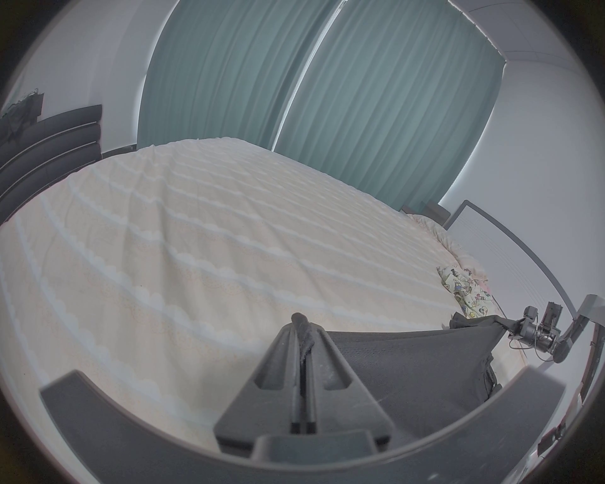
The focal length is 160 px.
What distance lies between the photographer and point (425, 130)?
42.73 inches

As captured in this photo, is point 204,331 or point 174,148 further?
point 174,148

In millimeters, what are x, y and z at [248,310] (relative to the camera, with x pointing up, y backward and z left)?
(-79, -173, 61)

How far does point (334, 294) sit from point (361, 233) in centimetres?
30.2

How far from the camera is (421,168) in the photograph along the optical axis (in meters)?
1.314

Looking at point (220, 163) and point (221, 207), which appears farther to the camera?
point (220, 163)

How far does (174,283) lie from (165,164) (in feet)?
1.284

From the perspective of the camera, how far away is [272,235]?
0.977ft

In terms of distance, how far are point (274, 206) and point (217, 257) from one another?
0.221 meters

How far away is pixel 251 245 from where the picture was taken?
0.847ft

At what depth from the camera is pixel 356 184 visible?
144.8 cm

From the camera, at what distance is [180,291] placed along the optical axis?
152mm

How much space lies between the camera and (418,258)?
0.556m

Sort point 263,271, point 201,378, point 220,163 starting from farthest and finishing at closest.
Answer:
point 220,163
point 263,271
point 201,378

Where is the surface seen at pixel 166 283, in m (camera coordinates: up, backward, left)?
(-0.046, -0.148, 0.152)

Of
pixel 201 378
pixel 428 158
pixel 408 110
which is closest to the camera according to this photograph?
pixel 201 378

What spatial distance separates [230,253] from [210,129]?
5.110ft

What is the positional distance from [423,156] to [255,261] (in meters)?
1.816

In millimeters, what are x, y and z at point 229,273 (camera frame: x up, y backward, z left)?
(-41, -201, 94)

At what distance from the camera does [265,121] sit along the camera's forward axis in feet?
3.783

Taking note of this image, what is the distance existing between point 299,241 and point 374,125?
4.668 ft

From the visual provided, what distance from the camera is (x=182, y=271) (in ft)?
0.559
